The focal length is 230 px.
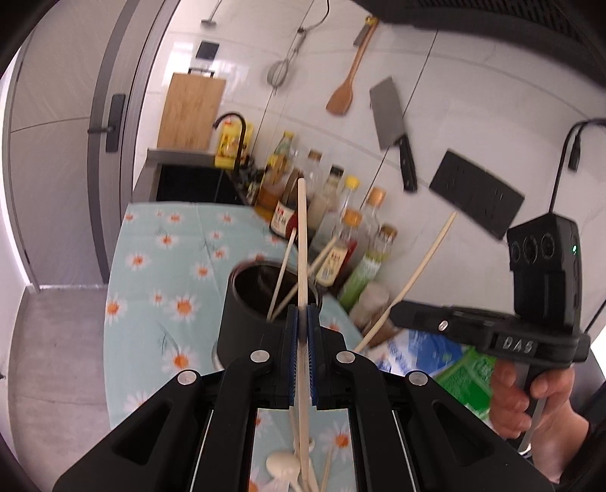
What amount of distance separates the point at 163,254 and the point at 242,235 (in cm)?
22.5

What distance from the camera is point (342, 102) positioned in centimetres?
55.7

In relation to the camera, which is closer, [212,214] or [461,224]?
[461,224]

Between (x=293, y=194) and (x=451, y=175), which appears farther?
(x=293, y=194)

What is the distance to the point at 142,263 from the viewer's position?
0.40m

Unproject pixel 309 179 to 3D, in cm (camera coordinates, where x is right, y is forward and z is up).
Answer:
(1.2, 59.0, 19.3)

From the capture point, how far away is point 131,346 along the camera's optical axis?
26.2 centimetres

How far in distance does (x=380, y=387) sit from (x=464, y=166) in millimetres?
416

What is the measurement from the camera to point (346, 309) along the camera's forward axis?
0.50 meters

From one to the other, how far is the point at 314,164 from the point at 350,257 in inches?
10.39

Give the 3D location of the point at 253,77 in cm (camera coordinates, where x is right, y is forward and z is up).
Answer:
(-23.6, 84.9, 82.4)

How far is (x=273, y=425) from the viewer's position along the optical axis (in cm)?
25.6

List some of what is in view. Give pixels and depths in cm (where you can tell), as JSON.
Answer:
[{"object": "green packet", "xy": [470, 382], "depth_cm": 27.2}, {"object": "pale wooden chopstick", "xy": [302, 246]}, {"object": "black utensil cup", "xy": [250, 310], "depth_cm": 21.2}]

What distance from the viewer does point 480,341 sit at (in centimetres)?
10.2

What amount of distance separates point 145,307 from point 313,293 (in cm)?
29.1

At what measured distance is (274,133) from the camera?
91.2cm

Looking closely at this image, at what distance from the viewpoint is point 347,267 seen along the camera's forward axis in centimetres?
52.1

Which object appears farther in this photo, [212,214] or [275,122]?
[275,122]
